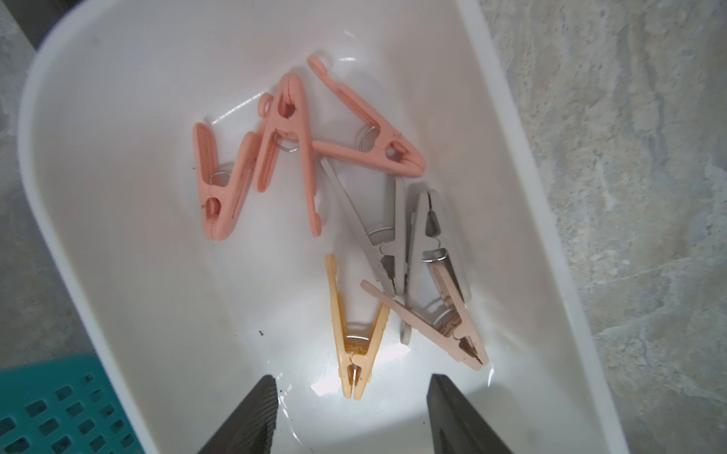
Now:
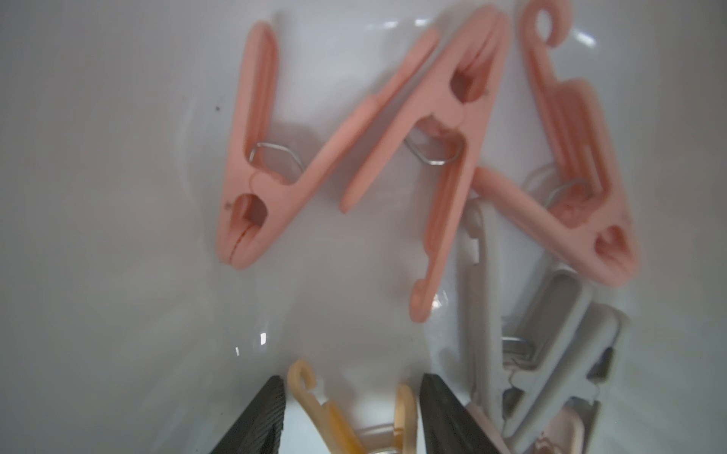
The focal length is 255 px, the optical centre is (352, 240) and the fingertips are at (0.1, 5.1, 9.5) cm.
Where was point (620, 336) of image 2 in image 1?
[432, 202]
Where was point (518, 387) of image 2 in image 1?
[388, 254]
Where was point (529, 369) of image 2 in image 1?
[390, 241]
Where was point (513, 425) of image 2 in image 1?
[399, 281]
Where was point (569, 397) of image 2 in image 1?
[423, 251]
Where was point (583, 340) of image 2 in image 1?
[413, 213]
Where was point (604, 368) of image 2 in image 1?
[434, 225]
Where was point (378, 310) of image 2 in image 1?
[299, 241]
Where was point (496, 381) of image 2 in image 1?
[373, 255]
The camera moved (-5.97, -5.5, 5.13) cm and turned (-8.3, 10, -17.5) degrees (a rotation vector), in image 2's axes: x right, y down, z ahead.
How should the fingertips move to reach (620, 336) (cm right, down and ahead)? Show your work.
In image 1: (432, 202)
Lens distortion: small
Without the rotation = (432, 202) rotated by (8.3, -10, 17.5) degrees = (400, 185)
Disparity in x = 400 - 620 = -220 px
Pixels from centre = 400 - 352 = 48 px
Depth = (focal length × move right - pixels from centre × move ahead) / disparity = (255 × (-5.97) - 48 × 5.13) / (-220) = (-1522.35 - 246.24) / (-220) = -1768.59 / (-220) = 8.0 cm
Right of the camera ≈ 8.4 cm
Down from the camera ≈ 2.8 cm
From the fingertips = (right, down, depth) - fingertips = (8.4, 2.8, 8.0) - (0.1, 5.1, 9.5) = (8.3, -2.3, -1.5) cm
Would closing now pinch that exact spot? no
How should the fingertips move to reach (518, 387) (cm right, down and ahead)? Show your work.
In image 1: (388, 254)
Lens distortion: small
Without the rotation = (388, 254) rotated by (8.3, -10, 17.5) degrees = (344, 221)
Disparity in x = 344 - 518 = -174 px
Pixels from centre = 344 - 352 = -8 px
Depth = (focal length × move right - pixels from centre × move ahead) / disparity = (255 × (-5.97) - (-8) × 5.13) / (-174) = (-1522.35 - (-41.04)) / (-174) = -1481.31 / (-174) = 8.5 cm
Right of the camera ≈ 5.6 cm
Down from the camera ≈ 4.6 cm
From the fingertips = (right, down, depth) - fingertips = (5.6, 4.6, 8.5) - (0.1, 5.1, 9.5) = (5.5, -0.5, -1.0) cm
Would closing now pinch that exact spot? no
